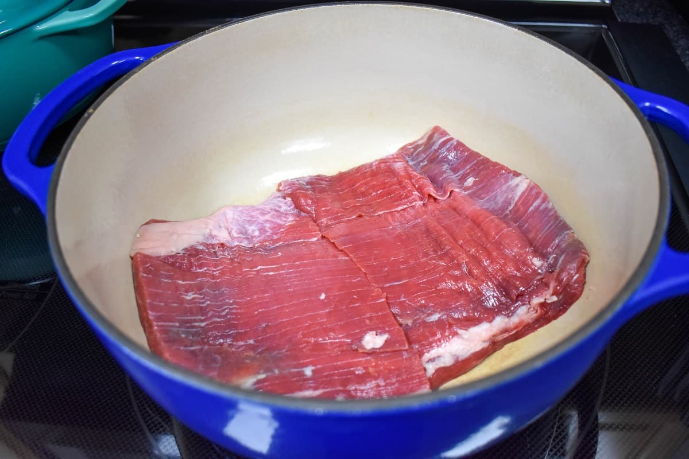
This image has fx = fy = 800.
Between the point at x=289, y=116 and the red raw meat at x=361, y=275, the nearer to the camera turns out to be the red raw meat at x=361, y=275.
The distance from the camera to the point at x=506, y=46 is 0.394 m.
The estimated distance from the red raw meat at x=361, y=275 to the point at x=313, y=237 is 0.036 m.
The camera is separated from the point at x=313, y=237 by 0.389 m.
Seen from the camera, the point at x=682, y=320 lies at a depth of 0.364 m.
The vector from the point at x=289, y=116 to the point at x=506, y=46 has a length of 0.121 m.
